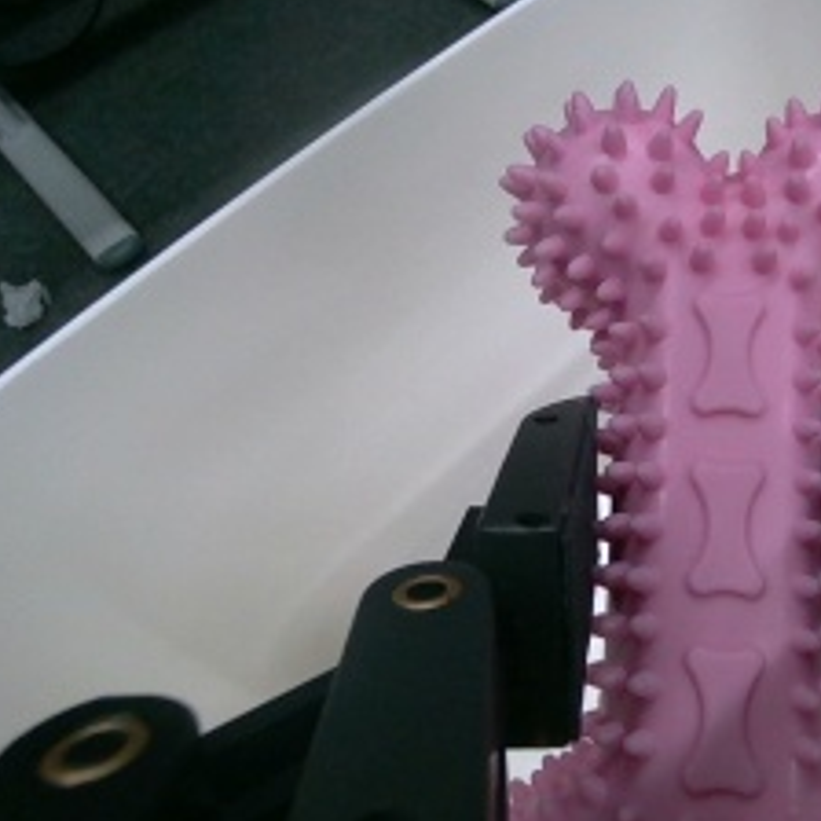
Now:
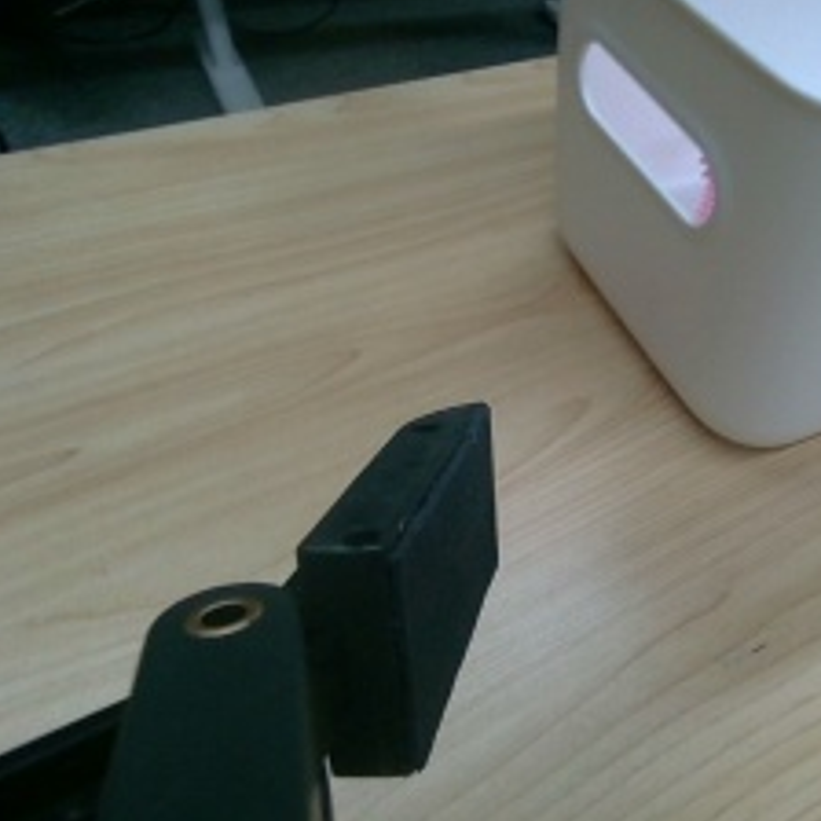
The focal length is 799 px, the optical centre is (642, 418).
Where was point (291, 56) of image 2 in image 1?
[80, 82]
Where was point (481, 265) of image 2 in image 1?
hidden
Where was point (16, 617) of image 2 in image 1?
out of view
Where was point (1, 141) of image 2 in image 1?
out of view
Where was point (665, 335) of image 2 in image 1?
out of view
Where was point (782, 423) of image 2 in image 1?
out of view
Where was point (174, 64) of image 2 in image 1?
out of view
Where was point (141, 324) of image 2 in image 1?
out of view
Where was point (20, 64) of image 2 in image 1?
out of view
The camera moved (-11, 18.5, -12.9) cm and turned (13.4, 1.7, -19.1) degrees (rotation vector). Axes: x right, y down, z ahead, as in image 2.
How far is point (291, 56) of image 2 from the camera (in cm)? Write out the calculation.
In image 1: (80, 82)
Lens distortion: small
Without the rotation = (80, 82) rotated by (-13.4, -1.7, 19.1) degrees = (199, 126)
Disparity in x = 199 − 291 = -92 px
Pixels from centre = 199 − 642 = -443 px
Depth = (focal length × move right − pixels from centre × move ahead) / disparity = (799 × (-11) − (-443) × (-12.9)) / (-92) = (-8789 − 5714.7) / (-92) = -14503.7 / (-92) = 157.6 cm
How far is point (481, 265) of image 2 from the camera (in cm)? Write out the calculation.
In image 1: hidden, so can't triangulate
Depth by eye ≈ 35.2 cm
